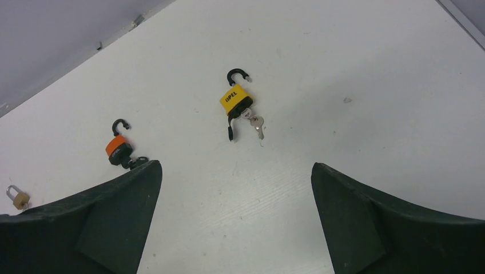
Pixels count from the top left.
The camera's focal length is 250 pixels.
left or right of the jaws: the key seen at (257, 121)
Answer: right
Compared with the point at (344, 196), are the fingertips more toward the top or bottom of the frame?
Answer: Top
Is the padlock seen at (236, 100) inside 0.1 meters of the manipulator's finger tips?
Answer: No
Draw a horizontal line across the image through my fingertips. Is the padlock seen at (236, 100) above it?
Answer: Yes
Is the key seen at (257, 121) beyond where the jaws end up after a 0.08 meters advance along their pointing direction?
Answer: Yes
